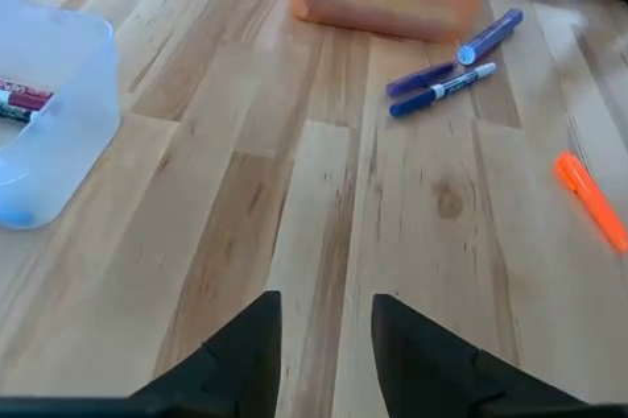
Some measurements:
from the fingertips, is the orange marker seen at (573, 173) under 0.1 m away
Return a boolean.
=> false
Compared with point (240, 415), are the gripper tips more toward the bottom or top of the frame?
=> top
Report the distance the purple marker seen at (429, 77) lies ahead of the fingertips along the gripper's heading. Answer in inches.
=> 12 in
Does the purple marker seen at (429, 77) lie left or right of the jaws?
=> right
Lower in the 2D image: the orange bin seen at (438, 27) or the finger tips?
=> the finger tips
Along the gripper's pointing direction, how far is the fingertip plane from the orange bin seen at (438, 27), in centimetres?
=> 36 cm
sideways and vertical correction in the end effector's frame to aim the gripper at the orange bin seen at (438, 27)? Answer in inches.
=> right by 5 in, up by 4 in
